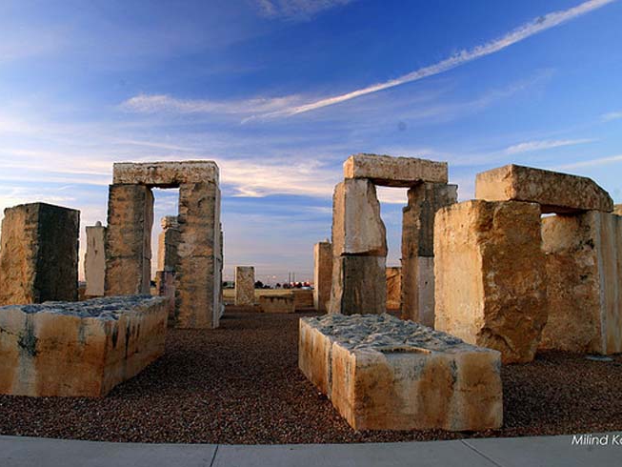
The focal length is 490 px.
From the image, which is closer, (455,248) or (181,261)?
(455,248)

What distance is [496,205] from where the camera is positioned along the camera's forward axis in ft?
20.3

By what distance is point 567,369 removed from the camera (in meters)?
6.05

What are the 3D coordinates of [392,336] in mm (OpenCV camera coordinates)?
(708, 898, 4330)

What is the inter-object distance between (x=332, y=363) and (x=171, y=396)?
5.00 ft

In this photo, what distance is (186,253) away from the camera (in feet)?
34.1

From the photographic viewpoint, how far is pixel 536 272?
6.30 m

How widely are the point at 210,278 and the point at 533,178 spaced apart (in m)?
6.48

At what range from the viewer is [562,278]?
24.8 ft

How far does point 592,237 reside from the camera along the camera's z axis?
288 inches

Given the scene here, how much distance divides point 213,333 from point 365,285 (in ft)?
10.4

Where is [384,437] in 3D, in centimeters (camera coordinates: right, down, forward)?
(49, 137, 333)

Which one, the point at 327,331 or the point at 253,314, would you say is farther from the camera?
the point at 253,314

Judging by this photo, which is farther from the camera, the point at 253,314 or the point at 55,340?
the point at 253,314

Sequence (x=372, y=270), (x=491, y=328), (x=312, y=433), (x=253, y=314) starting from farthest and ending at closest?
(x=253, y=314)
(x=372, y=270)
(x=491, y=328)
(x=312, y=433)

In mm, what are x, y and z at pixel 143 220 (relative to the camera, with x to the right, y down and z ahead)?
(-3609, -275, 10458)

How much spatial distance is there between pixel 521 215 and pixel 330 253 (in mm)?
10995

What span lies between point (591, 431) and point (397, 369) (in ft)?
4.92

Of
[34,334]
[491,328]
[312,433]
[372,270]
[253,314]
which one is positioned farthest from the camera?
[253,314]

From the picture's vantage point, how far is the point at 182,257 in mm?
10407

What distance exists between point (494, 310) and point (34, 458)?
5022 millimetres

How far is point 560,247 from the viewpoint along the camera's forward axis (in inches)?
304

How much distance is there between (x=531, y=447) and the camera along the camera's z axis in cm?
320
